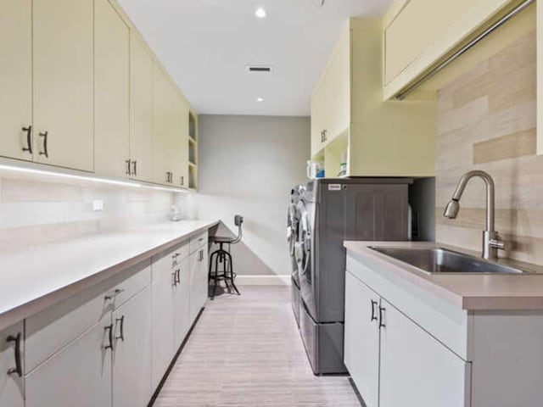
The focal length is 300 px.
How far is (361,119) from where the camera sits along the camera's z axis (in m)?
2.04

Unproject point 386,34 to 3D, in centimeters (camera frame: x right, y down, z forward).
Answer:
(77, -113, 198)

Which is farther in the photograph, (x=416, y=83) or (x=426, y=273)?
(x=416, y=83)

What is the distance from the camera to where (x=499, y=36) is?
1.27 meters

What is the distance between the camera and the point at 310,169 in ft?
11.3

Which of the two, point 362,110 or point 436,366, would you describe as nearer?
point 436,366

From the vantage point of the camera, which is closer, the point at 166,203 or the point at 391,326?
the point at 391,326

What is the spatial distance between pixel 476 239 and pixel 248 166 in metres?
3.13

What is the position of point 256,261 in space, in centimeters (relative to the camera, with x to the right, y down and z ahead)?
(-21, 84, 427)

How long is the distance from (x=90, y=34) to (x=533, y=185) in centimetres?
227

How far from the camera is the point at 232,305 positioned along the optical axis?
3434mm

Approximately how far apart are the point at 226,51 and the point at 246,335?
2.46 m

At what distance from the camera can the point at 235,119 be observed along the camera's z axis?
4281 millimetres

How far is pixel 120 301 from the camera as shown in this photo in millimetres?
1305

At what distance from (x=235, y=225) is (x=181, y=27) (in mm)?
2574

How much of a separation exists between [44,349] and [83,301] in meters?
0.21

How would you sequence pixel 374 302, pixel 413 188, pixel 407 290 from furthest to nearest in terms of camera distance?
pixel 413 188 > pixel 374 302 > pixel 407 290

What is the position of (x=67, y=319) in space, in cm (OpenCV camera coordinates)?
(-66, 37, 96)

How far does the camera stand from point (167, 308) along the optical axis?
1963mm

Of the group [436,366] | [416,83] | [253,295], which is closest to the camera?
[436,366]

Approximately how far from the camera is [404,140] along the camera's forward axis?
6.70 ft

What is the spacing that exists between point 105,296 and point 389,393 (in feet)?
4.22

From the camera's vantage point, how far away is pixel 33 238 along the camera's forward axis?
64.2 inches
